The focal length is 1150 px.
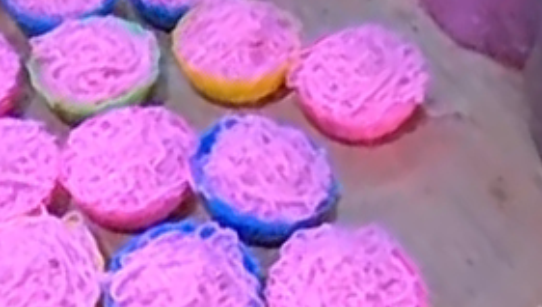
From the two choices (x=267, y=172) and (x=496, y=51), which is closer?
(x=267, y=172)

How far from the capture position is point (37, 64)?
1.772 ft

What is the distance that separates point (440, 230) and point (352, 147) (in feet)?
0.209

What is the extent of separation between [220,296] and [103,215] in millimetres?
70

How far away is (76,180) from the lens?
0.495 meters

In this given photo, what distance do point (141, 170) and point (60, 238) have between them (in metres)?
0.048

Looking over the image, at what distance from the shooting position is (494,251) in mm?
508

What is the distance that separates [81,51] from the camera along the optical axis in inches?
21.20

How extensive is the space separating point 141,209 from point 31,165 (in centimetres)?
5.3

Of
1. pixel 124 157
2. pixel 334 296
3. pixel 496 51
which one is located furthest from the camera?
pixel 496 51

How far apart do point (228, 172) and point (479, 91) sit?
15.4 cm

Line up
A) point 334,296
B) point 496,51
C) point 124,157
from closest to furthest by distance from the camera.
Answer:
point 334,296 < point 124,157 < point 496,51

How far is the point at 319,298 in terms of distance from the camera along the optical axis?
450 millimetres

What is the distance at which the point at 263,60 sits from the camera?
54.2cm

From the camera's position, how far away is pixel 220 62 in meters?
0.536

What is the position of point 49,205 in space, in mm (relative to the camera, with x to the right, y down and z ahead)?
(-95, 22, 489)

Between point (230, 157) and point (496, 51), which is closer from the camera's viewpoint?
point (230, 157)

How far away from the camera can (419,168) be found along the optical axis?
53.5cm

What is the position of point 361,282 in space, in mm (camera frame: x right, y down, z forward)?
(35, 50, 455)

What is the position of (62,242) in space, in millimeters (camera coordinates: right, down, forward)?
(-85, 36, 469)

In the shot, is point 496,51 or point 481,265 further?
point 496,51

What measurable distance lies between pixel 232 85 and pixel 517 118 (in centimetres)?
13.9

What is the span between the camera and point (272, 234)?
0.486 meters
